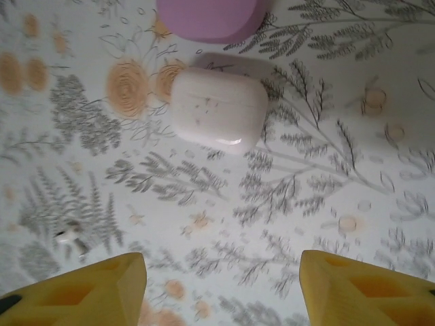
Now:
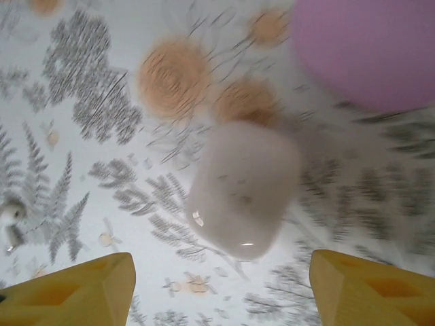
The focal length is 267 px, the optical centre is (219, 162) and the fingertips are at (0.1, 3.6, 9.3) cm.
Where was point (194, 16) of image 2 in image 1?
[121, 42]
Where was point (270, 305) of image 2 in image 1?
[250, 210]
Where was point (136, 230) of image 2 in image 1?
[148, 202]
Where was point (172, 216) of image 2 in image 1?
[164, 180]
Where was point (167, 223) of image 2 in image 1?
[164, 187]
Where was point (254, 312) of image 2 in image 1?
[243, 221]
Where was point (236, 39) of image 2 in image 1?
[149, 43]
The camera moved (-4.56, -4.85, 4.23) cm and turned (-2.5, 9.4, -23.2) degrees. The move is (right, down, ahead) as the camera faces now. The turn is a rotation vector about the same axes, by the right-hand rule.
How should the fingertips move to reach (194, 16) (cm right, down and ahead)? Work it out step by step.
In image 1: (121, 42)
Lens distortion: small
Without the rotation = (121, 42) rotated by (2.5, -9.4, 23.2) degrees = (131, -21)
Shift in x = 131 - 194 = -63 px
Pixels from centre = 131 - 219 = -88 px
Depth = (focal length * move right - pixels from centre * move ahead) / shift = (267 * (-4.56) - (-88) * 4.23) / (-63) = (-1217.52 - (-372.24)) / (-63) = -845.28 / (-63) = 13.4 cm
Right of the camera = (x - centre x) * depth / focal length = (194 - 219) * 13.4 / 267 = -1.3 cm
Down from the camera = (y - centre y) * depth / focal length = (16 - 162) * 13.4 / 267 = -7.3 cm
From the fingertips = (right, down, depth) - fingertips = (-1.3, -7.3, 13.4) - (0.1, 3.6, 9.3) = (-1.4, -10.9, 4.1) cm
Between the fingers? no
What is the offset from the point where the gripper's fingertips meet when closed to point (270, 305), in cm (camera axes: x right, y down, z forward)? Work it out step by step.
In image 1: (250, 210)
Lens distortion: small
Without the rotation = (250, 210) rotated by (2.5, -9.4, 23.2) degrees = (188, 198)
Shift in y = 198 - 305 = -107 px
Pixels from centre = 198 - 162 = 36 px
Depth = (focal length * move down - pixels from centre * move ahead) / shift = (267 * (-4.85) - 36 * 4.23) / (-107) = (-1294.95 - 152.28) / (-107) = -1447.23 / (-107) = 13.5 cm
Right of the camera = (x - centre x) * depth / focal length = (270 - 219) * 13.5 / 267 = 2.6 cm
Down from the camera = (y - centre y) * depth / focal length = (305 - 162) * 13.5 / 267 = 7.2 cm
From the fingertips = (right, down, depth) - fingertips = (2.6, 7.2, 13.5) - (0.1, 3.6, 9.3) = (2.5, 3.6, 4.2) cm
Between the fingers? no
